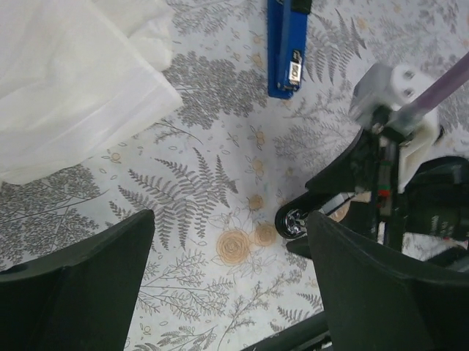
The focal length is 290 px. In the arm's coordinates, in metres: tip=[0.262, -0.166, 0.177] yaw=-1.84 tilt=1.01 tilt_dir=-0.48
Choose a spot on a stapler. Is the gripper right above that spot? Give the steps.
Stapler: pixel (287, 14)
Where the gripper would land: (181, 211)
Offset right in the picture ≈ 0.106 m
Offset up in the picture ≈ 0.220 m
Picture right, in the arm's axes = (cos(yaw), sin(yaw)) = (cos(-1.84), sin(-1.84)) = (-0.266, -0.964)
Picture up, in the arm's axes = (-sin(yaw), cos(yaw)) = (0.964, -0.266)
Move = offset right × picture right + offset up × picture up = 0.106 × (-0.266, -0.964) + 0.220 × (0.964, -0.266) = (0.184, -0.161) m
New position = tip + move = (0.262, -0.166) + (0.184, -0.161) = (0.446, -0.327) m
Distance to move = √(0.184² + (-0.161)²) = 0.244 m
Lined up (within 0.02 m)? 0.244 ≥ 0.02, so no
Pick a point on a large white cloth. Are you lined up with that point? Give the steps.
Large white cloth: pixel (80, 87)
Where the gripper would land: (181, 211)
Offset right in the picture ≈ -0.098 m
Offset up in the picture ≈ 0.112 m
Picture right, in the arm's axes = (cos(yaw), sin(yaw)) = (cos(-1.84), sin(-1.84)) = (-0.266, -0.964)
Picture up, in the arm's axes = (-sin(yaw), cos(yaw)) = (0.964, -0.266)
Move = offset right × picture right + offset up × picture up = -0.098 × (-0.266, -0.964) + 0.112 × (0.964, -0.266) = (0.134, 0.065) m
New position = tip + move = (0.262, -0.166) + (0.134, 0.065) = (0.396, -0.101) m
Distance to move = √(0.134² + 0.065²) = 0.149 m
Lined up (within 0.02 m)? 0.149 ≥ 0.02, so no
